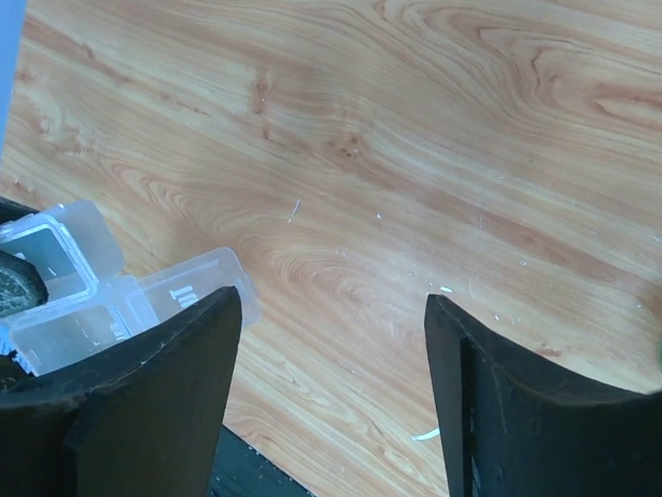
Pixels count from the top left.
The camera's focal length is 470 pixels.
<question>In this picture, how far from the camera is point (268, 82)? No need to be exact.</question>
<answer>The distance between the camera and point (268, 82) comes out to 368 mm.</answer>
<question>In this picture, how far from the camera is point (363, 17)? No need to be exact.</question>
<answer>The distance between the camera and point (363, 17) comes out to 326 mm.</answer>
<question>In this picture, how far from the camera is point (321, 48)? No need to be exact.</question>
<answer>The distance between the camera and point (321, 48) comes out to 344 mm.</answer>
